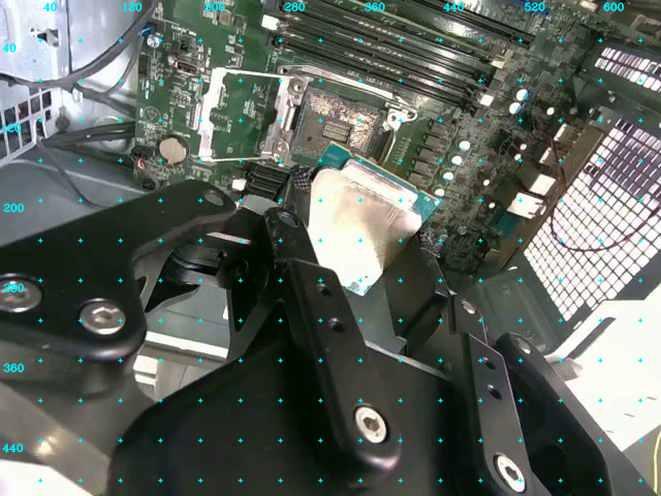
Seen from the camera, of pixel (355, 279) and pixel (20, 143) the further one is pixel (20, 143).
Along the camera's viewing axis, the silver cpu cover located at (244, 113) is 0.296 m out.
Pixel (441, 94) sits 0.284 m from the camera.
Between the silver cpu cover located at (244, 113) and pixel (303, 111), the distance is 0.043 m.
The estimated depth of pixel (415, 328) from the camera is 0.126 m.
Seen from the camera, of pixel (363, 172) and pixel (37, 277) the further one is pixel (363, 172).
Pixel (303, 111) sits 0.289 m from the camera.
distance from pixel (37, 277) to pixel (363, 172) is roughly 0.099 m
